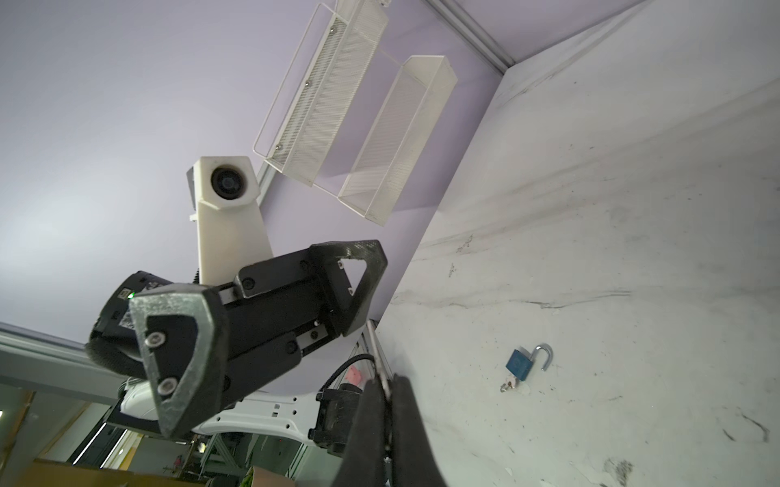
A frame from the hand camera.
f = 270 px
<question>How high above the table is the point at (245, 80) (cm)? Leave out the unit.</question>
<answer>49.6</answer>
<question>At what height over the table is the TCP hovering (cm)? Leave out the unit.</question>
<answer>26.6</answer>
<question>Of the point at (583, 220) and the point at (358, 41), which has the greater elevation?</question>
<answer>point at (358, 41)</answer>
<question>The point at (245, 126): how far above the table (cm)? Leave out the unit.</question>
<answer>46.3</answer>
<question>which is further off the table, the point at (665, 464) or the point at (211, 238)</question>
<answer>point at (211, 238)</answer>
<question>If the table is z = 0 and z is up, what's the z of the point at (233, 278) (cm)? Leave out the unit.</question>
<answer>33.0</answer>
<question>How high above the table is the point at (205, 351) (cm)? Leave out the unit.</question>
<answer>32.3</answer>
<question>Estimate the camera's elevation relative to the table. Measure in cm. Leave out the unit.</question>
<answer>31.8</answer>
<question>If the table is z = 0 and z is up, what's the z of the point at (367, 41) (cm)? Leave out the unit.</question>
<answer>31.8</answer>
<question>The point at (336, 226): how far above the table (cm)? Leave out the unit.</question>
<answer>19.9</answer>
